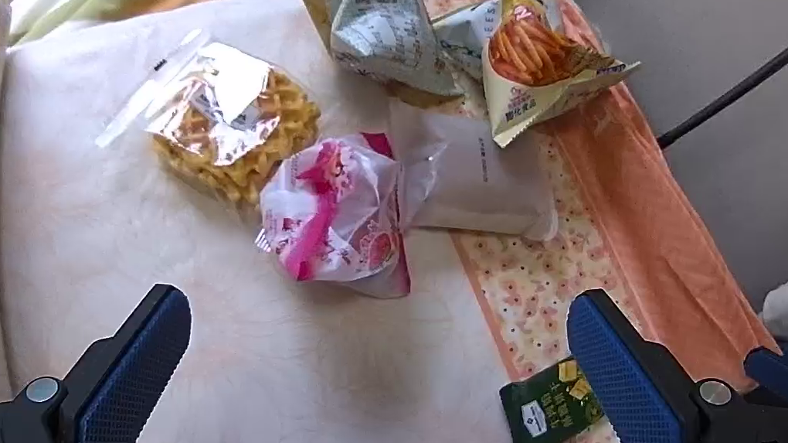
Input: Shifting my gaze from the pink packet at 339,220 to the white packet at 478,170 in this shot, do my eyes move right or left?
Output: right
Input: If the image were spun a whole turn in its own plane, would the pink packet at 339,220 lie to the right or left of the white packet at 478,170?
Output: left
